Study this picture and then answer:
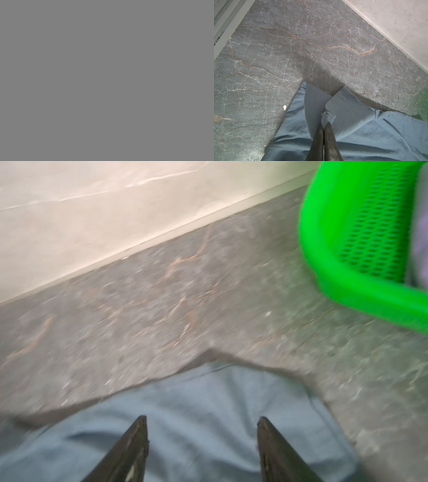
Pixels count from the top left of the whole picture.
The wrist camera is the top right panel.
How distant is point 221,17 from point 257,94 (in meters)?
0.16

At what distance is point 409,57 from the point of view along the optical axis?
37.0 centimetres

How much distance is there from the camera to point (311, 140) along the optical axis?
217 mm

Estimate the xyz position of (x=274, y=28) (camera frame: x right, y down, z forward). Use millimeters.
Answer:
(-105, -109, 210)

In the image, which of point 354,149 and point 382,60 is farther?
point 382,60

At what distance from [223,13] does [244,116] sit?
20.1 cm

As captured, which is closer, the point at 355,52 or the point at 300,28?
the point at 300,28

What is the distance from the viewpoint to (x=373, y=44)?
307 mm

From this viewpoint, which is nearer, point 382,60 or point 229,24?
point 229,24

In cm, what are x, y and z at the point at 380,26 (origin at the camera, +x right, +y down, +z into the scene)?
(21.5, -18.5, 32.1)

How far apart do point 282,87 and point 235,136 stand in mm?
114

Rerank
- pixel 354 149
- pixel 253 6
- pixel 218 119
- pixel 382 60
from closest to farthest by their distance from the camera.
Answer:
pixel 218 119, pixel 253 6, pixel 354 149, pixel 382 60

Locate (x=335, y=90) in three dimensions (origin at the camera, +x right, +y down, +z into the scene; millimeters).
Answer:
(39, 25, 251)

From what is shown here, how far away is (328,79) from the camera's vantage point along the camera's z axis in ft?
0.81

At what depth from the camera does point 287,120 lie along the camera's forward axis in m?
0.21

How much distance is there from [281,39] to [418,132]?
0.54m

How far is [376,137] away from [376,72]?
184 millimetres

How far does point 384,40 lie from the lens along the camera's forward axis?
32.4cm

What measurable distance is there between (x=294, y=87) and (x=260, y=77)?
7.0cm

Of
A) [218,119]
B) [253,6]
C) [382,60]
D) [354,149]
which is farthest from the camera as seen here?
[382,60]

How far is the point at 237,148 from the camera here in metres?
0.18

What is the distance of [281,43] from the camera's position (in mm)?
214

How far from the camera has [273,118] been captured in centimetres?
20.2
